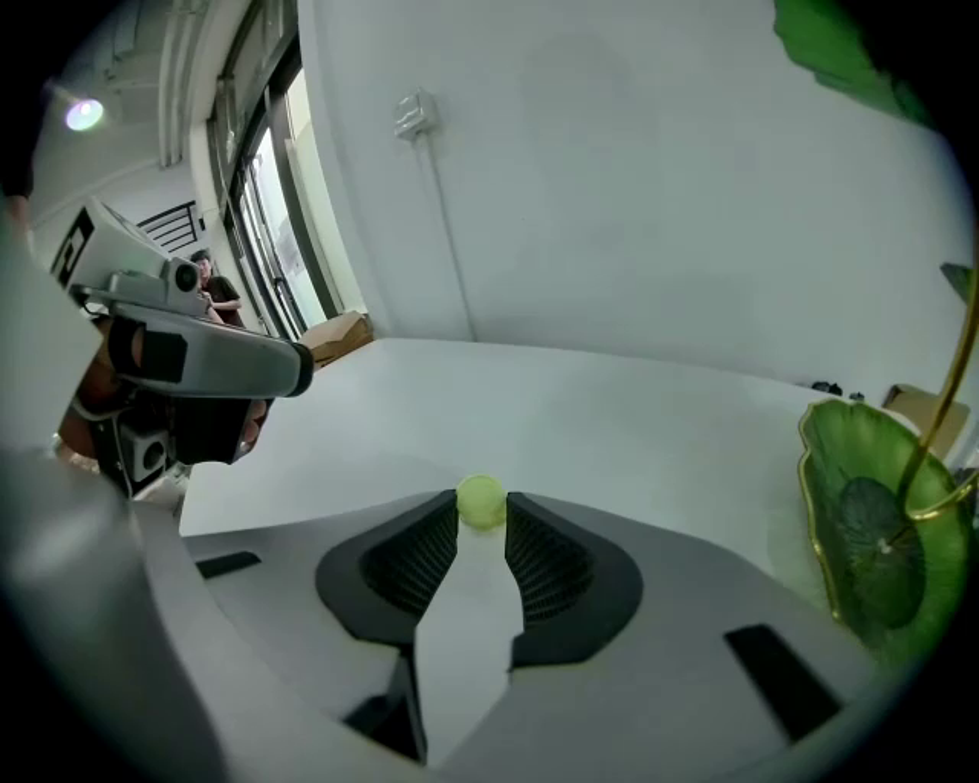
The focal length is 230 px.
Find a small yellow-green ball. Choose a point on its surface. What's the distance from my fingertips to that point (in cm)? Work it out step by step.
Where the fingertips would meet: pixel (469, 492), depth: about 10.7 cm
Small yellow-green ball: pixel (482, 502), depth: about 8.5 cm
Forward = object depth - fingertip depth = 8.5 - 10.7 = -2.2 cm
Right of the fingertips: about 0.6 cm
Down from the fingertips: about -0.6 cm
Distance = sqrt(forward^2 + right^2 + down^2) = sqrt((-2.2)^2 + 0.6^2 + (-0.6)^2) = 2.4 cm
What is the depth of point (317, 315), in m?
1.604
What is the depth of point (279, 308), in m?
1.991
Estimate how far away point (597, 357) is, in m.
0.312
